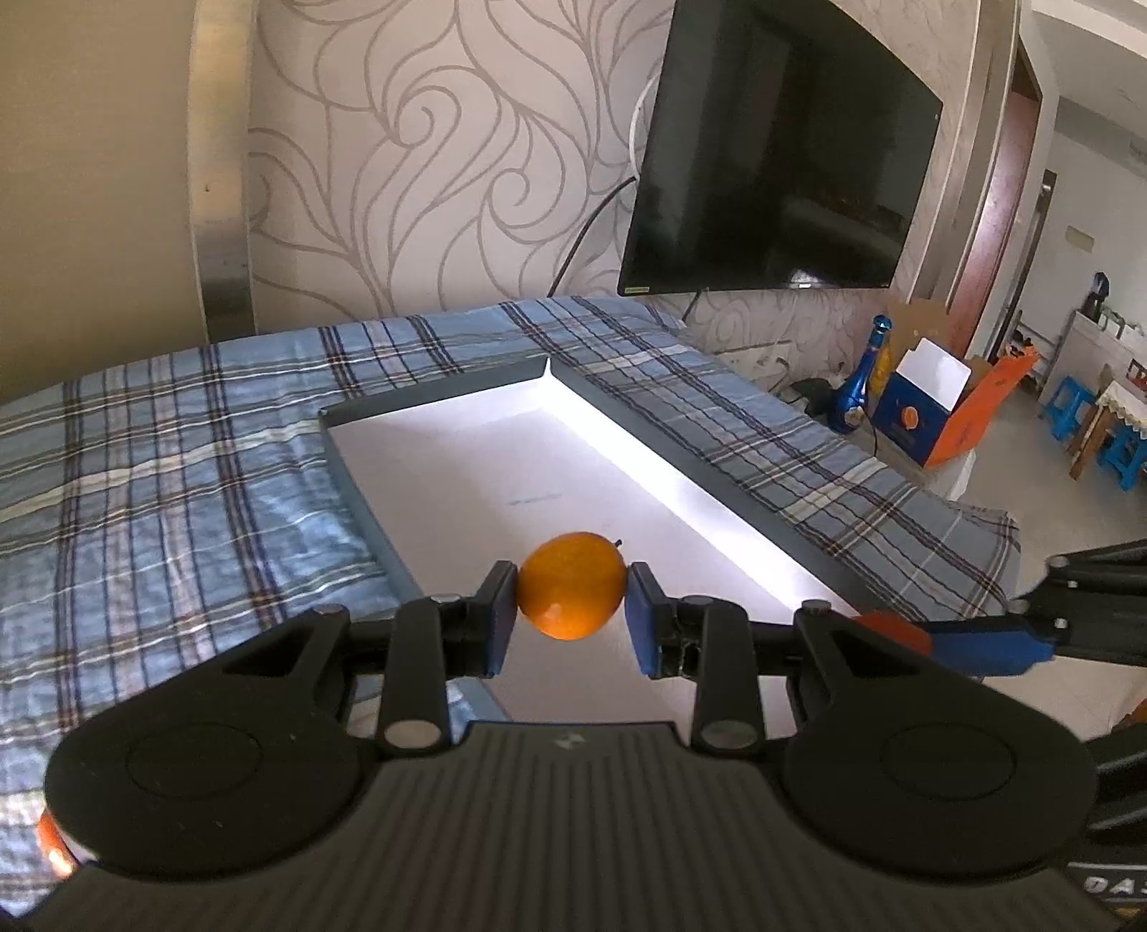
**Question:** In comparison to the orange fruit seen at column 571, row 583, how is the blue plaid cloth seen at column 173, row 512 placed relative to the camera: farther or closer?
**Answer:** Farther.

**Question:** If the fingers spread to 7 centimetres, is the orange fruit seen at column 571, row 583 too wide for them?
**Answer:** No.

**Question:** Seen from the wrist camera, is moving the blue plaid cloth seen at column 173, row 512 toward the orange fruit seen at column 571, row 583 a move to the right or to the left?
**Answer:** Right.

